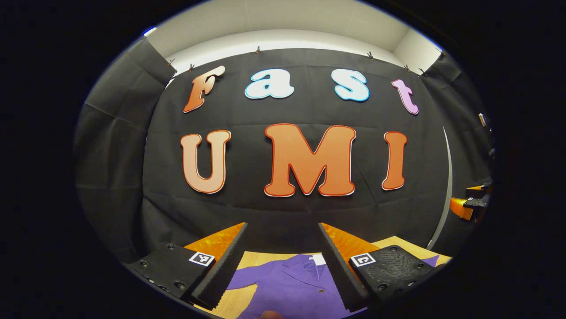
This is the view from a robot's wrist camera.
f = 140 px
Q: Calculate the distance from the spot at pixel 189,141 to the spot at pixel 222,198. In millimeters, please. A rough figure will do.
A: around 393 millimetres
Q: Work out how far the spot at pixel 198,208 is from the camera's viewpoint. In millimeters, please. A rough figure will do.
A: around 626 millimetres
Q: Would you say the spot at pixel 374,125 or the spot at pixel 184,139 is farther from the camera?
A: the spot at pixel 184,139
